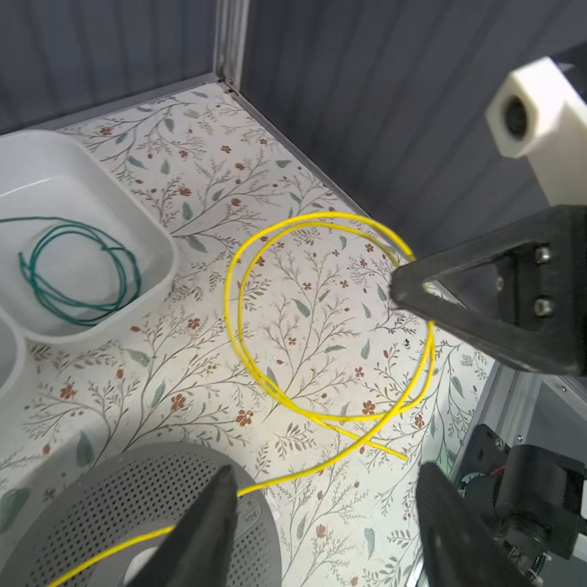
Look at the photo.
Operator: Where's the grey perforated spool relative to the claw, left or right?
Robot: left
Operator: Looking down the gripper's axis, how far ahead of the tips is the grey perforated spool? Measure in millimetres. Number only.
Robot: 113
